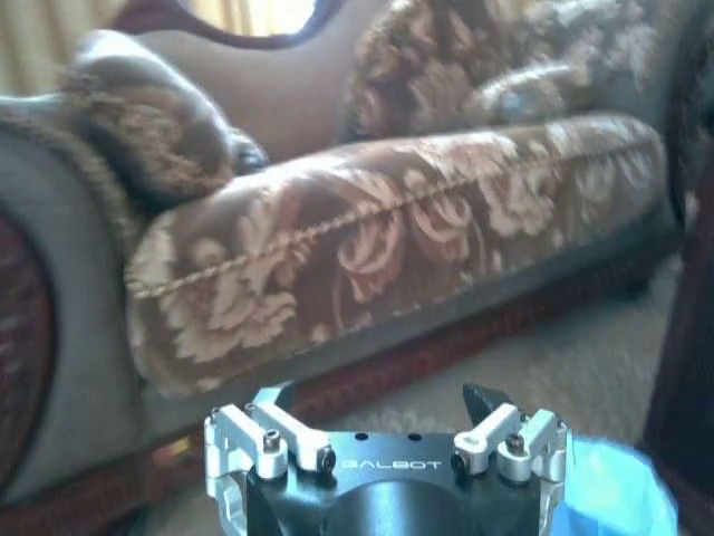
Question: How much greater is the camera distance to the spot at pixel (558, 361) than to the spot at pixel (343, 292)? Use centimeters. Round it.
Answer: 38

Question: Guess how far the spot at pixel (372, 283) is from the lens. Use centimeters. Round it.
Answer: 66

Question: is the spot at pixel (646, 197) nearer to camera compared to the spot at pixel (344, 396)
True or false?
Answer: false

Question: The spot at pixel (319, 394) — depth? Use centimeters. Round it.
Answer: 77

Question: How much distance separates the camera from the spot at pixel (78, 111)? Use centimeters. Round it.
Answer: 57

